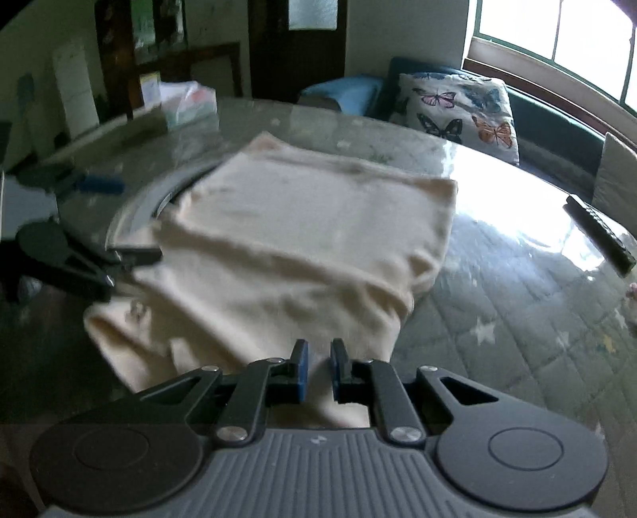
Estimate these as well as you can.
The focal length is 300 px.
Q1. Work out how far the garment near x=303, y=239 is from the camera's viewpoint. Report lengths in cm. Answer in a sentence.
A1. The garment near x=303, y=239 lies at roughly 26.5 cm from the camera.

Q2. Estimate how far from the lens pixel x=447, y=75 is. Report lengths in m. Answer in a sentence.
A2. Pixel x=447, y=75 has a depth from the camera of 1.201 m.

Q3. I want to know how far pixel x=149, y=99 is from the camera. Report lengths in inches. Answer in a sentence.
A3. The camera sees pixel x=149, y=99 at a depth of 122.4 in.

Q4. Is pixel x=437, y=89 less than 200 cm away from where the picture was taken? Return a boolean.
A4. True

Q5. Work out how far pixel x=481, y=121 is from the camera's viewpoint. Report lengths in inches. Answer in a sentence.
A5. Looking through the camera, pixel x=481, y=121 is about 44.3 in away.

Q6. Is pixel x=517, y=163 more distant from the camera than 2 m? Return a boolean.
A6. False

